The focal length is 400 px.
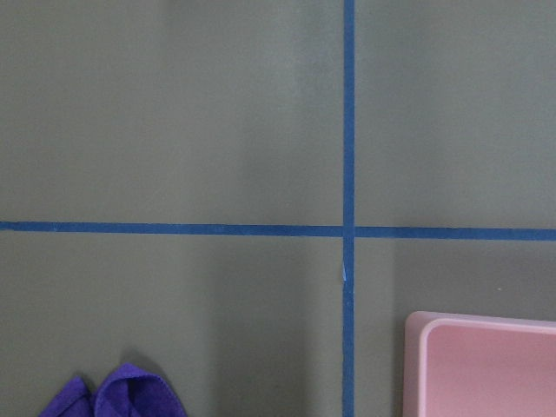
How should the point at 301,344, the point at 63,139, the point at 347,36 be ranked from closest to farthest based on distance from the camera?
the point at 301,344 → the point at 347,36 → the point at 63,139

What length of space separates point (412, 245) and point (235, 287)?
165 millimetres

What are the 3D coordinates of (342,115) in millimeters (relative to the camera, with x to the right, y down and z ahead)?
(60, -86, 379)

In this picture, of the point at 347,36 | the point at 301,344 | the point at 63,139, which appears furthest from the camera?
the point at 63,139

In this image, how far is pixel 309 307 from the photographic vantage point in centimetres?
36.5

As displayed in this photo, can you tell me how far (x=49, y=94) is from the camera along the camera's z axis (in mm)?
421

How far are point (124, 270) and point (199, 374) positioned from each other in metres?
0.12

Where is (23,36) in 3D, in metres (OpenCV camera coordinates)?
(-0.277, -0.185, 0.433)

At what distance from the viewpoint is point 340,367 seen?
0.36 m

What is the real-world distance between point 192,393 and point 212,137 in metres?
0.24

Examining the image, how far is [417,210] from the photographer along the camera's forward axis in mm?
362

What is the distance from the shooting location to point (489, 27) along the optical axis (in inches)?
14.54

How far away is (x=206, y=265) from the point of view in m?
0.38

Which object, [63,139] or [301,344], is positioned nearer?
[301,344]

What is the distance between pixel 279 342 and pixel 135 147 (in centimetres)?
23.6

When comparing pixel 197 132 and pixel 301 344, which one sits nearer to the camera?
pixel 301 344

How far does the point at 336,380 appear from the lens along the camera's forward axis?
355 mm

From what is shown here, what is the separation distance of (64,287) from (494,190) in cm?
41.6

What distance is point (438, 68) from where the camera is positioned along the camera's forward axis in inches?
14.64

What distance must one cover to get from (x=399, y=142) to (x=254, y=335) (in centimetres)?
22.1

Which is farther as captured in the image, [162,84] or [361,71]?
[162,84]

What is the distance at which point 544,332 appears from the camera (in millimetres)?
247

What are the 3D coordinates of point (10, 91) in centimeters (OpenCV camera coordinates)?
(-28.7, -12.4, 42.8)
